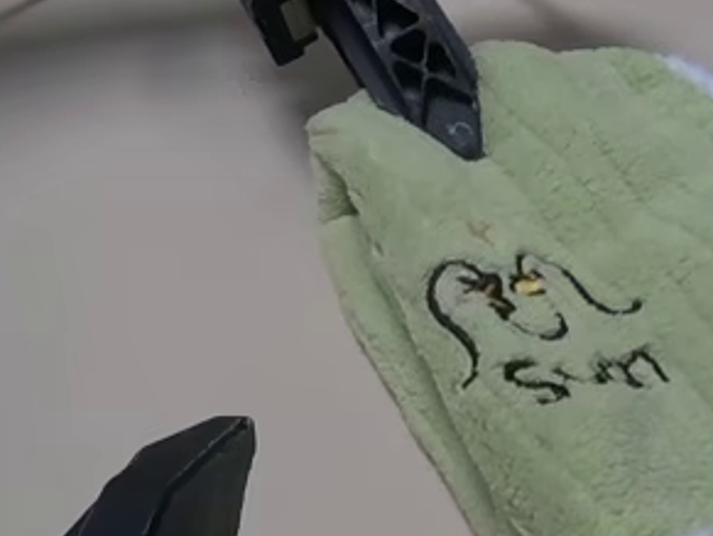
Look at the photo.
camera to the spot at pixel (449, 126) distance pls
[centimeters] 28.0 centimeters
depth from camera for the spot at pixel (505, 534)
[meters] 0.201 meters
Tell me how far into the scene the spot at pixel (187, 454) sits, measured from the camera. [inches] 4.2 inches
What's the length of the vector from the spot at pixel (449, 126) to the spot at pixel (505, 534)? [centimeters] 12.6 centimeters
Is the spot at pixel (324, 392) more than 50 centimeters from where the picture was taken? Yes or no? no
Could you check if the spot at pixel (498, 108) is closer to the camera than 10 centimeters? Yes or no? no
